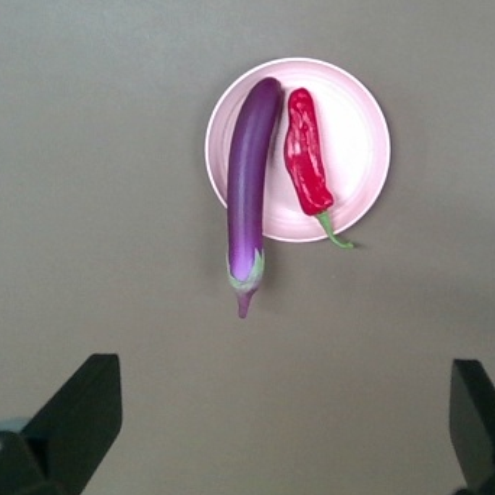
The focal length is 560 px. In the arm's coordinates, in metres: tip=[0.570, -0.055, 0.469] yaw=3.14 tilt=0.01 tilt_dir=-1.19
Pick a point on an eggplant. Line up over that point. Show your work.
Eggplant: pixel (248, 174)
Where the gripper would land: (313, 206)
Error right in the picture ≈ -0.065 m
Error up in the picture ≈ 0.037 m
Picture right, in the arm's axes = (cos(yaw), sin(yaw)) = (cos(3.14), sin(3.14)) = (-1.000, 0.002)
Picture up, in the arm's axes = (-sin(yaw), cos(yaw)) = (-0.002, -1.000)
Move = error right × picture right + error up × picture up = -0.065 × (-1.000, 0.002) + 0.037 × (-0.002, -1.000) = (0.065, -0.037) m
Goal = tip + move = (0.570, -0.055) + (0.065, -0.037) = (0.635, -0.092) m
Distance to move = √(0.065² + (-0.037)²) = 0.075 m
Lined up before the move (within 0.02 m)? 0.075 ≥ 0.02, so no
